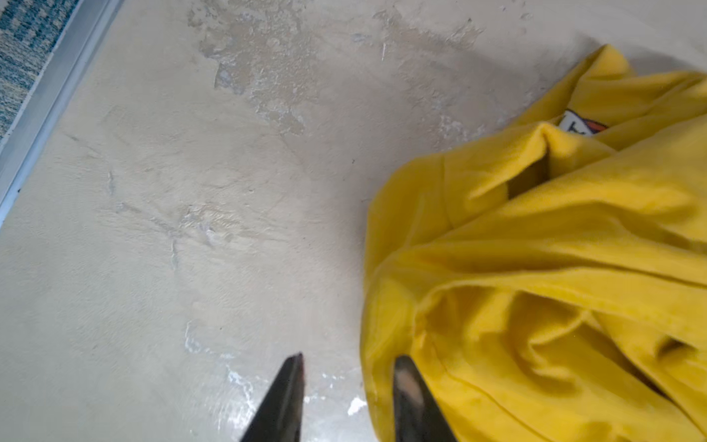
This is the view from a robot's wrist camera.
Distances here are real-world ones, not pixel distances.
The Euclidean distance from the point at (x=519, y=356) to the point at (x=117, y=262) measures 23.1 cm.
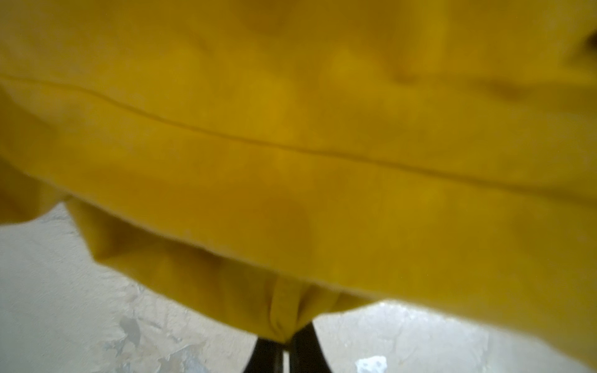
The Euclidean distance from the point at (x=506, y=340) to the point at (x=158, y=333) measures 20.0 cm.
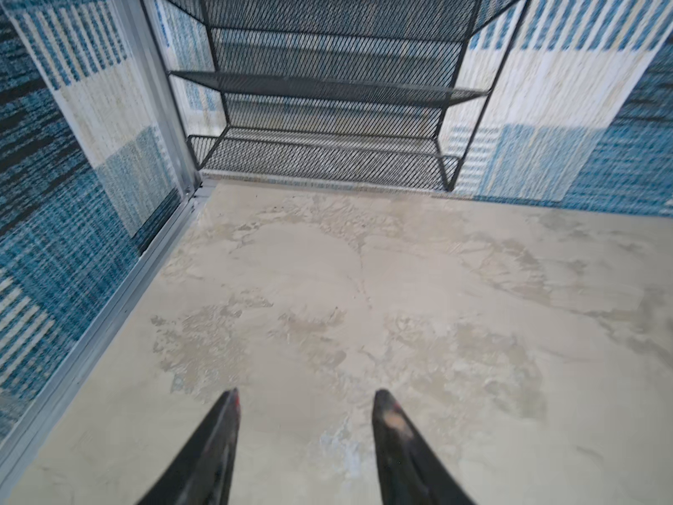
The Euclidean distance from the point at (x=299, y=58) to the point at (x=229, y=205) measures 22.6 cm.
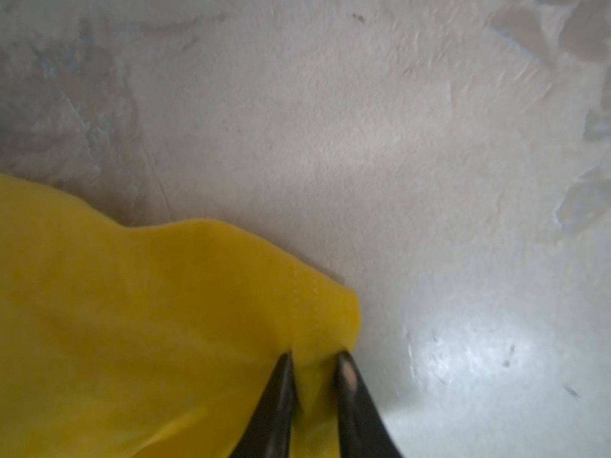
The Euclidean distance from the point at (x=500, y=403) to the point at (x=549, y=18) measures 12.3 cm.
